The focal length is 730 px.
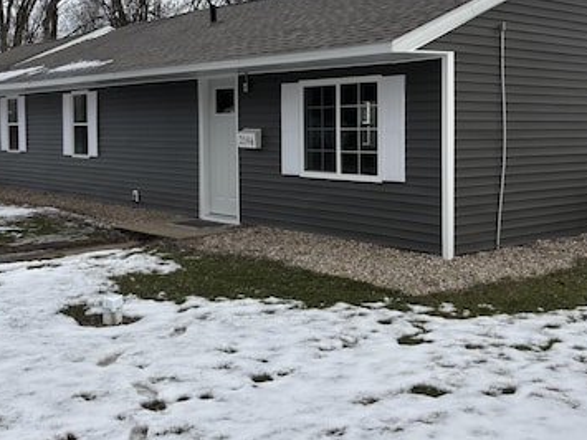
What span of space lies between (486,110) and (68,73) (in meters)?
8.42

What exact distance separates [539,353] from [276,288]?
2.69 m

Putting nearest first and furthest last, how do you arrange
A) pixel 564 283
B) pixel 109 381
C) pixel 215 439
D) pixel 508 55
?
pixel 215 439 → pixel 109 381 → pixel 564 283 → pixel 508 55

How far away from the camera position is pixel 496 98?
311 inches

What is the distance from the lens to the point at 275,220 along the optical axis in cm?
991

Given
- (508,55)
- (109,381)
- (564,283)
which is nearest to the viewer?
(109,381)

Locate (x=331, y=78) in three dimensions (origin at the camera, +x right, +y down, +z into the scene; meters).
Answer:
(0.46, -1.71, 8.69)

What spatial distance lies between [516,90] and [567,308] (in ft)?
10.6

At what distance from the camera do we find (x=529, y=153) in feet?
27.3

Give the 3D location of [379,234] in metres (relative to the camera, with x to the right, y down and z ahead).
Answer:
(0.99, 0.16, 8.34)

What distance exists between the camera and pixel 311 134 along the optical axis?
916 centimetres

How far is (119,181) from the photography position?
42.7ft

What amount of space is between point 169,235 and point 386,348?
5.29 m

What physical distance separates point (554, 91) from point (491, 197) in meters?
1.75

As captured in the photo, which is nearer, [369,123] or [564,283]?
[564,283]

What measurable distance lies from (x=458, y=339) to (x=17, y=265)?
502 cm

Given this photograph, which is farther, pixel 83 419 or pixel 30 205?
pixel 30 205

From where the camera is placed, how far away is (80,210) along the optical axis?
12.6 m

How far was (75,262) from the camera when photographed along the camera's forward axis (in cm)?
817

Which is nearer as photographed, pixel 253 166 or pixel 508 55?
pixel 508 55

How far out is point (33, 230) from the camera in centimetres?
1062

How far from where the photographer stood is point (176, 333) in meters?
5.41

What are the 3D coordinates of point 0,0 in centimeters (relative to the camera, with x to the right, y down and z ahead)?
(-1238, -936, 3172)
